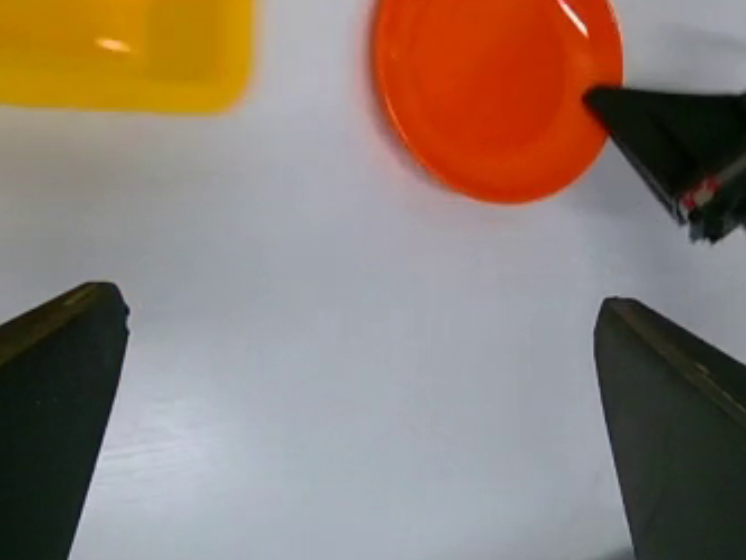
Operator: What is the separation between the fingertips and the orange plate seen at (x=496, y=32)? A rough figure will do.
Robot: It's 0.35 m.
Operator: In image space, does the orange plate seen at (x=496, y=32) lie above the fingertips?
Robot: Yes.
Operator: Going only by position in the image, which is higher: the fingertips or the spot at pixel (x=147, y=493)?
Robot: In the image, the fingertips appear higher than the spot at pixel (x=147, y=493).
